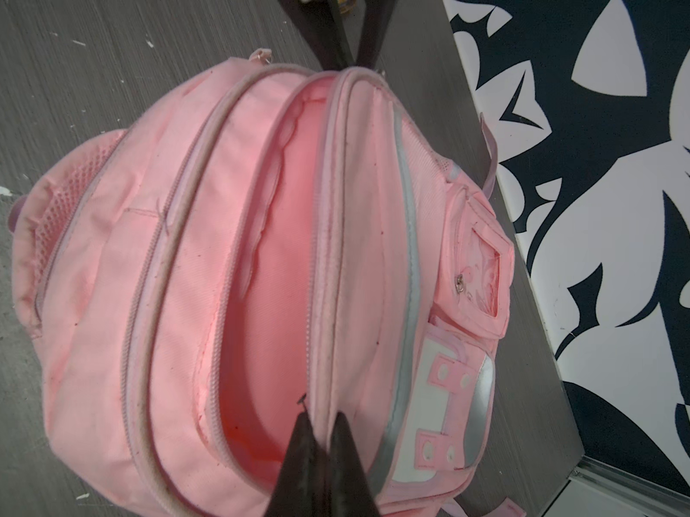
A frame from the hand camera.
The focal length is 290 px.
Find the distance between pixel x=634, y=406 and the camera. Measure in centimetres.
47.9
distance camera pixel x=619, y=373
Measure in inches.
18.9
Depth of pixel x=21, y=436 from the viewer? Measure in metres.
0.199
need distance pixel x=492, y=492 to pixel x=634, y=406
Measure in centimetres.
26.7
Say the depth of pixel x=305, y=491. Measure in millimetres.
62
